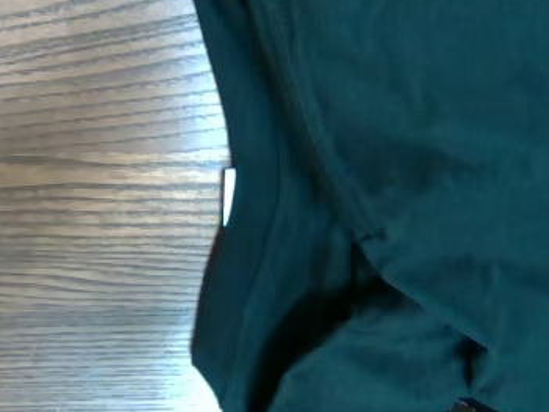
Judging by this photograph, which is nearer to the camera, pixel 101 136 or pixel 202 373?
pixel 101 136

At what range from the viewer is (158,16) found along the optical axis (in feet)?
0.67

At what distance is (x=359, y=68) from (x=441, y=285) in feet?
0.35

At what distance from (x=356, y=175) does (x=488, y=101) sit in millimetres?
64

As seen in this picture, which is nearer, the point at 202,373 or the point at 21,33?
the point at 21,33

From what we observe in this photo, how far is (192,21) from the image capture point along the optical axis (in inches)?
8.13

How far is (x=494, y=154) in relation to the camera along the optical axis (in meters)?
0.24

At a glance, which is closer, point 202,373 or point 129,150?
point 129,150

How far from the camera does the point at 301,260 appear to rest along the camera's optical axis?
238mm

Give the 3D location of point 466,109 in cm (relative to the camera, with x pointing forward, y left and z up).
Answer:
(23.6, -8.1, 4.1)

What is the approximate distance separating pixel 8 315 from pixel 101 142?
92 mm

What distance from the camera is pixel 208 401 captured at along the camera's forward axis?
0.25m

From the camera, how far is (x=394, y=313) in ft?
0.81

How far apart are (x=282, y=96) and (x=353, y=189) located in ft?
0.17

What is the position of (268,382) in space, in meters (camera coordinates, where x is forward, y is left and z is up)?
(0.247, 0.004, -0.086)

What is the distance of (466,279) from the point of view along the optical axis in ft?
0.83

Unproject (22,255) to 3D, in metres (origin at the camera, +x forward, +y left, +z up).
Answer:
(0.215, 0.113, -0.022)

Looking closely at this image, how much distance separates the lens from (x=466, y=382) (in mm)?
264

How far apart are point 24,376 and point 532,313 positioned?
0.25 metres

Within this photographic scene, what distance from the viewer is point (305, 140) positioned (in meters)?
0.22

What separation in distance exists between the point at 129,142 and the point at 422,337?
16.5 centimetres
